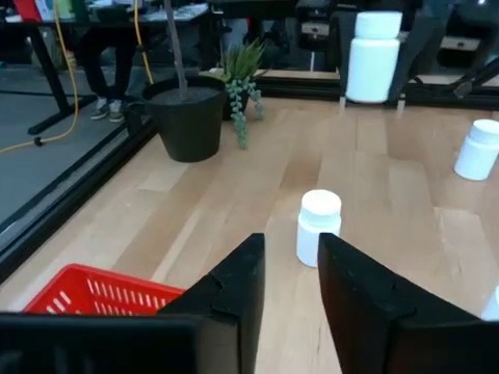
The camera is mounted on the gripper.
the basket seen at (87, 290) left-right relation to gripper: Left.
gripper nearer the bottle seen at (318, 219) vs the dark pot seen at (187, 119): The bottle.
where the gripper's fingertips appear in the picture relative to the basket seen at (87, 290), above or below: Above.
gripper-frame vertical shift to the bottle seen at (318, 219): Down 6.9 cm.
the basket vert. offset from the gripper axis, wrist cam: Down 11.7 cm.
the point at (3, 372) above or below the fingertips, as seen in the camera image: Below.
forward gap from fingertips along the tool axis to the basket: 13.6 cm.
